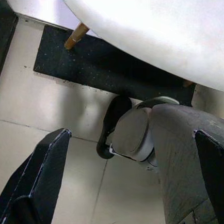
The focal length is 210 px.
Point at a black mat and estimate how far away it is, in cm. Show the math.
Pixel: (102, 68)
Edges: (39, 47), (193, 90)
Apparent size = √((193 - 39)² + (90 - 47)²) = 160 px
Real size ≈ 47.7 cm
Distance = focal length × real size / apparent size = 210 × 47.7 / 160 = 62.6 cm
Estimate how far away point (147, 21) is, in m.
0.19
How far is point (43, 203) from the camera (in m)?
0.07
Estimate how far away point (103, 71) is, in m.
0.61
